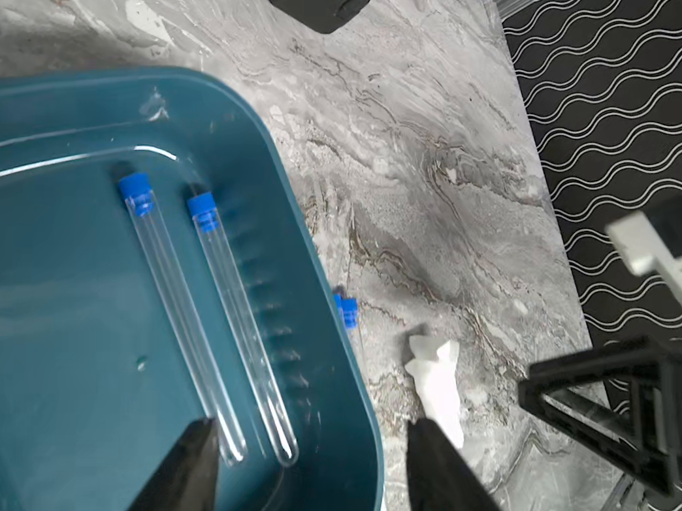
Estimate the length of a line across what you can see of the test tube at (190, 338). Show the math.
True size ≈ 16.1 cm
Opposite edges: (130, 175), (236, 462)
Size in pixels = √((236 − 130)² + (462 − 175)²) = 306 px
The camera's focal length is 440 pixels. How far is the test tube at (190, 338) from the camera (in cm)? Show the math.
Distance from the camera = focal length × true size ÷ size in pixels = 440 × 16.1 ÷ 306 = 23.2 cm
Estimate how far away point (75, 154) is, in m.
0.23
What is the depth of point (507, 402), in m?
0.46
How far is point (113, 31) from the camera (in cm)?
26.6
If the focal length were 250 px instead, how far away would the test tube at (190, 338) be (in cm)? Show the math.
Distance from the camera = focal length × true size ÷ size in pixels = 250 × 16.1 ÷ 306 = 13.2 cm
